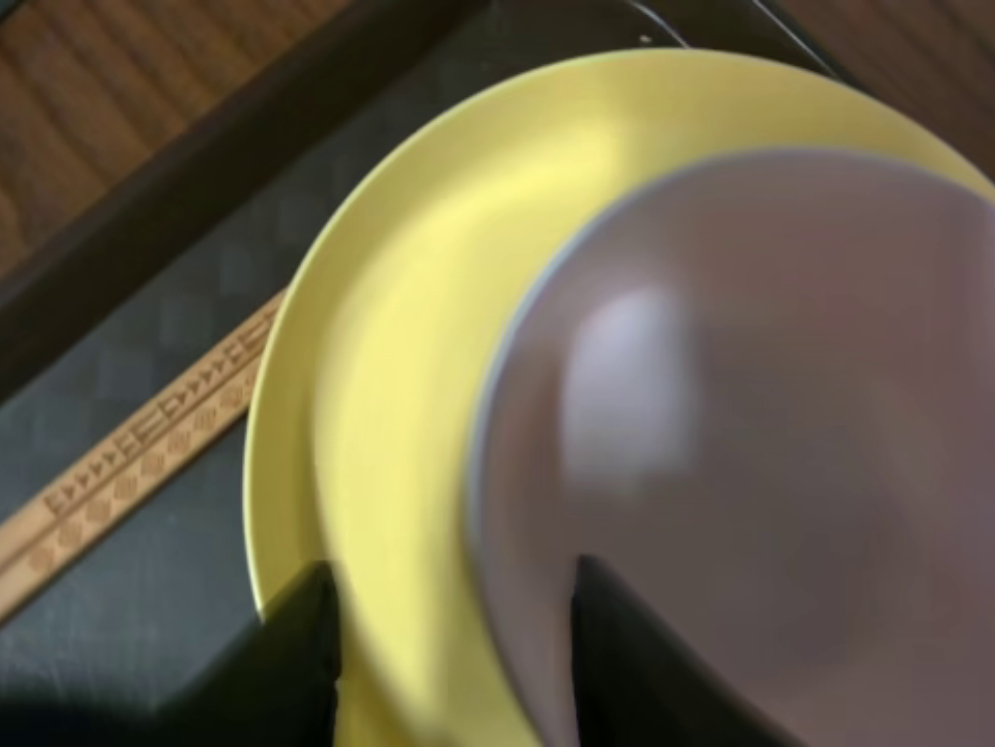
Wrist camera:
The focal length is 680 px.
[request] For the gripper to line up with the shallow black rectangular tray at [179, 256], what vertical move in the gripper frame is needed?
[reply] up by 3.1 centimeters
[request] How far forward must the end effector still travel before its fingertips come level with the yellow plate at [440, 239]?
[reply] 7.8 centimeters
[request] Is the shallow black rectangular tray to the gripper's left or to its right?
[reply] left
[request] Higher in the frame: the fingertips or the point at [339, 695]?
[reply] the fingertips
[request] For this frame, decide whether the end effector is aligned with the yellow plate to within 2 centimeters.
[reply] no
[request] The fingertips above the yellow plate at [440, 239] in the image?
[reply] no
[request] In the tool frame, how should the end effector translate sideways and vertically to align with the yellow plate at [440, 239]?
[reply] left by 0.1 centimeters, up by 3.5 centimeters
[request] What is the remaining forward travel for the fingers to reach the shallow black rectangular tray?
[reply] 7.8 centimeters
